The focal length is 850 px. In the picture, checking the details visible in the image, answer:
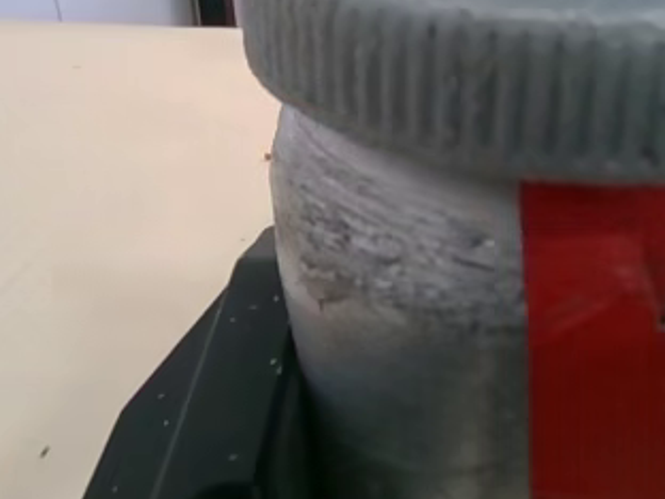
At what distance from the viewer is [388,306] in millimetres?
58

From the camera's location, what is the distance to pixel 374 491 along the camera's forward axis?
0.066m

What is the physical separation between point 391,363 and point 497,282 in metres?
0.010

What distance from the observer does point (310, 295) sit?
6.3cm

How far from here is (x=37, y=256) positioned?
40.8cm

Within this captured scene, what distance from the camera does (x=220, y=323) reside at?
7.1cm

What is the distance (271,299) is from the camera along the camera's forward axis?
73 mm

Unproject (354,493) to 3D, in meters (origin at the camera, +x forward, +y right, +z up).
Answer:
(0.068, 0.002, -0.019)

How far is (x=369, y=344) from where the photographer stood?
6.0 cm

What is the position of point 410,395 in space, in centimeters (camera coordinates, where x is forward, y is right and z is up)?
(5.9, 0.6, -1.0)

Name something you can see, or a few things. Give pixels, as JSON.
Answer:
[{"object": "jar", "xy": [591, 372]}]

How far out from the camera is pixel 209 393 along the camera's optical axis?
0.065m
